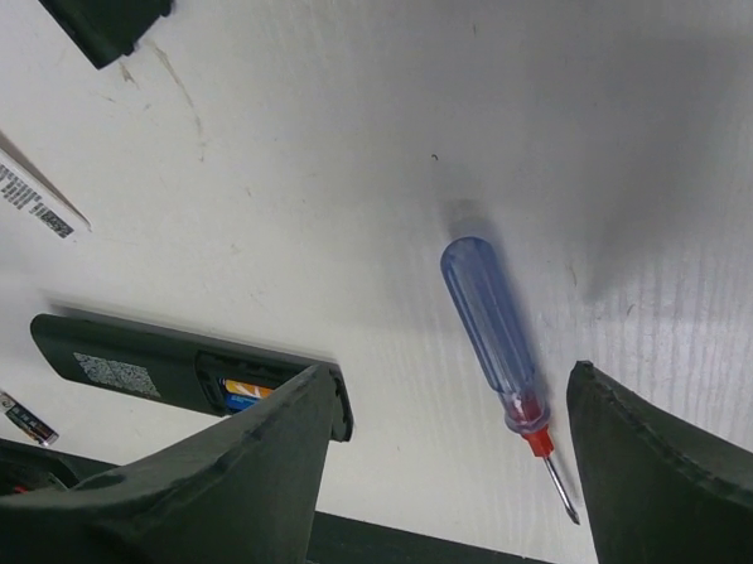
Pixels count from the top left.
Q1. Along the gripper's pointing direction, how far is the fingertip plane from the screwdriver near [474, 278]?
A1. 22 millimetres from the fingertips.

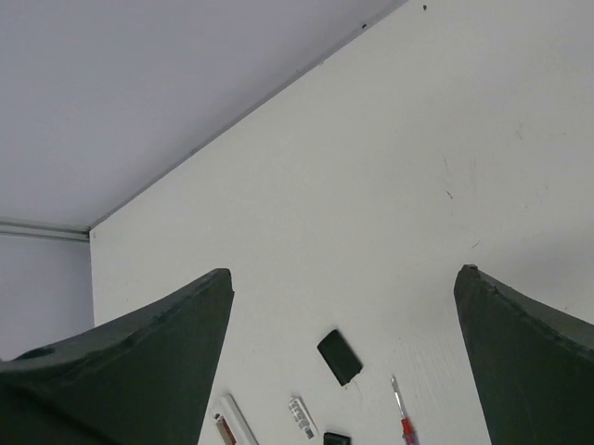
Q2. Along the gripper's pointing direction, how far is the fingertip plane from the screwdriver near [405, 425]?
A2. 35 millimetres from the fingertips.

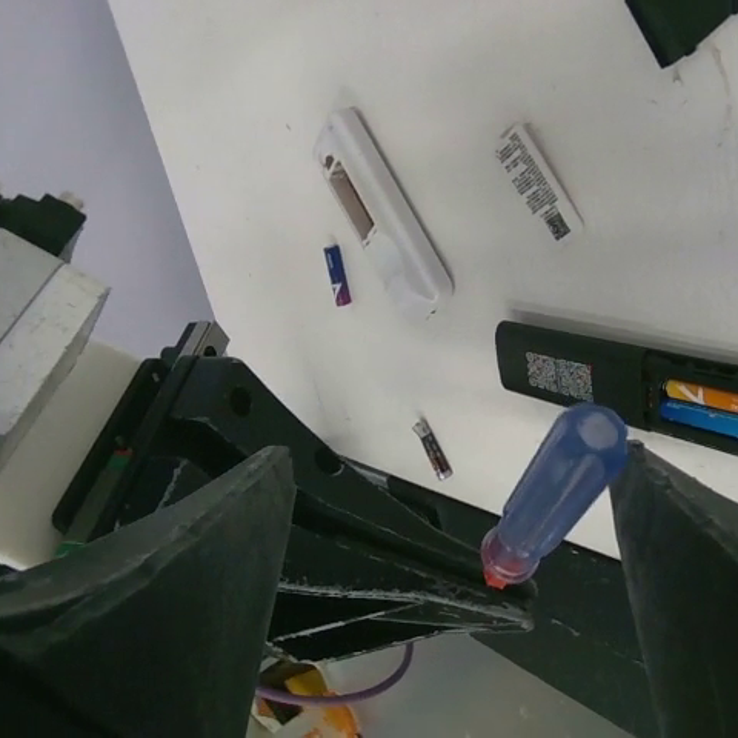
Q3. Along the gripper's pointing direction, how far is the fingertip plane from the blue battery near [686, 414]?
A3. 83 millimetres from the fingertips.

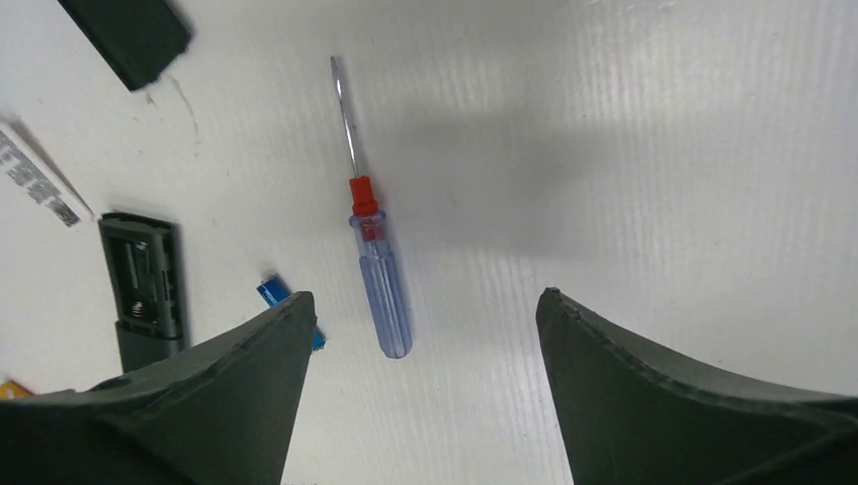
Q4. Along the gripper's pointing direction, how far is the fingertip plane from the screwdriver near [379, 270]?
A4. 35 millimetres from the fingertips.

